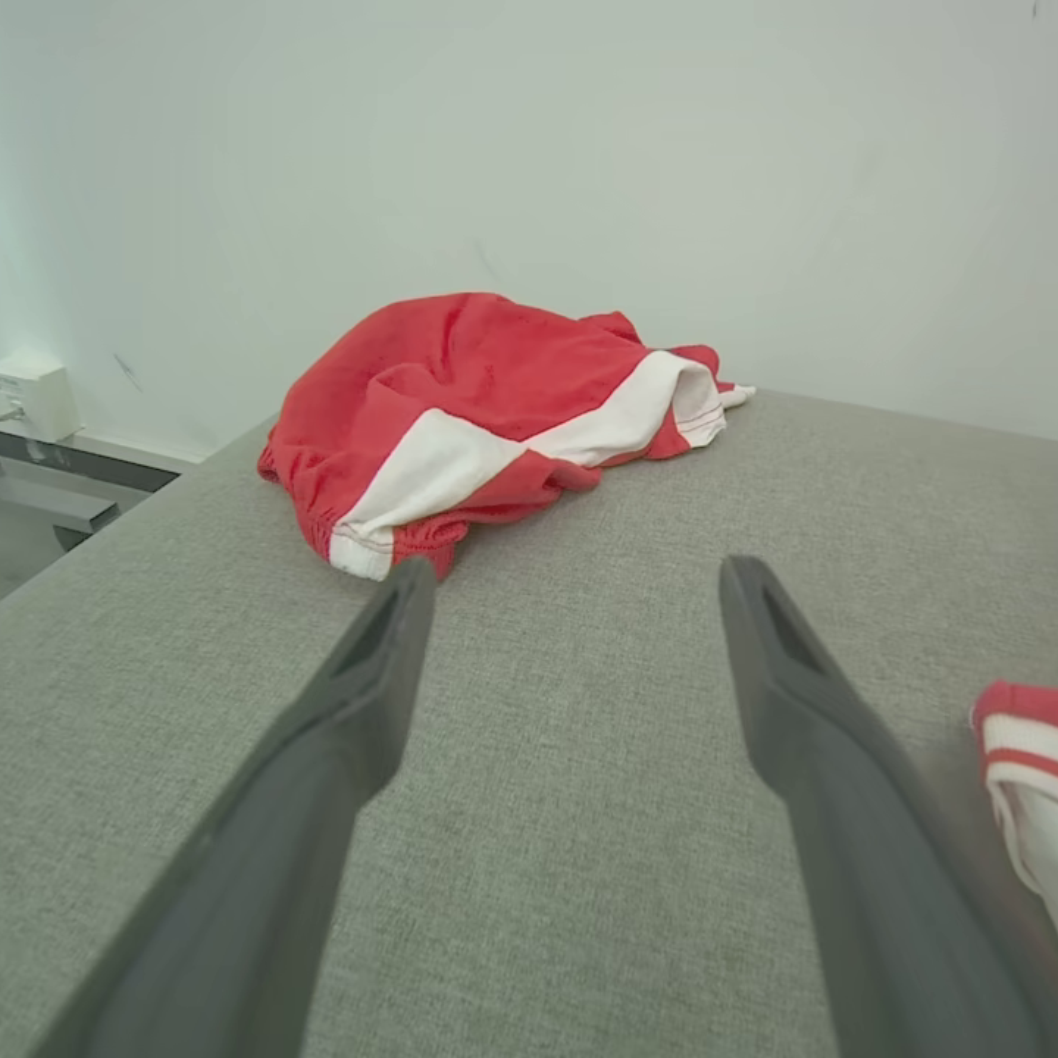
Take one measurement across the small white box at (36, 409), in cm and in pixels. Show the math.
Real size ≈ 10.9 cm
Edge pixels: (18, 354), (47, 442)
Size in pixels = √((47 - 18)² + (442 - 354)²) = 93 px
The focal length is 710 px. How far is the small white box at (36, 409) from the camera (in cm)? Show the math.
Depth = focal length · real size / size in pixels = 710 · 10.9 / 93 = 83.2 cm
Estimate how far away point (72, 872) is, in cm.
19.4
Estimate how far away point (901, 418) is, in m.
0.445
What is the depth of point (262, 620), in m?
0.266
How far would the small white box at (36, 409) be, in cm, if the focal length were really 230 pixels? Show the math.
Depth = focal length · real size / size in pixels = 230 · 10.9 / 93 = 27.0 cm
